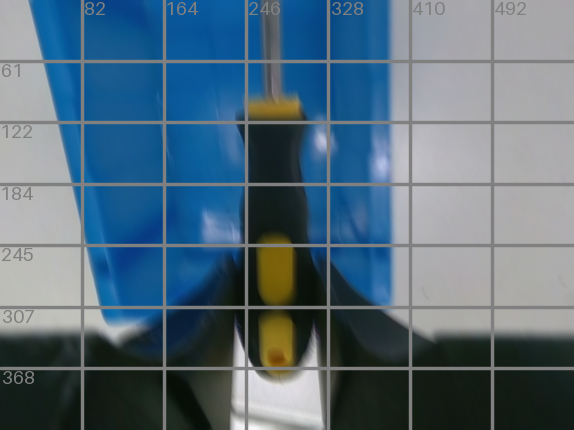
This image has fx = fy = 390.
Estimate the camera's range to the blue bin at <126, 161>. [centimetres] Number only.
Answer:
22.5
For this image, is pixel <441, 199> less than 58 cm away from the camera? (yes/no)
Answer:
Yes
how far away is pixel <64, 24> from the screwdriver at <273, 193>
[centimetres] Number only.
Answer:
13.4
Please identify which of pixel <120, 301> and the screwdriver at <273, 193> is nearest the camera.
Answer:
screwdriver at <273, 193>
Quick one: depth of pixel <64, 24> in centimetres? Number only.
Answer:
17.3
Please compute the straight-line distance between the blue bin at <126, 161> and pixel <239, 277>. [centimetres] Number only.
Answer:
13.6
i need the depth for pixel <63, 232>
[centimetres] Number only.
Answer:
31.4
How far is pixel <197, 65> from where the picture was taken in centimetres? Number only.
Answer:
27.4
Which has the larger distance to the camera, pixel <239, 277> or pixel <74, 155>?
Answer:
pixel <74, 155>
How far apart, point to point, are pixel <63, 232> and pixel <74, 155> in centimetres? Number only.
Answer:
16.1
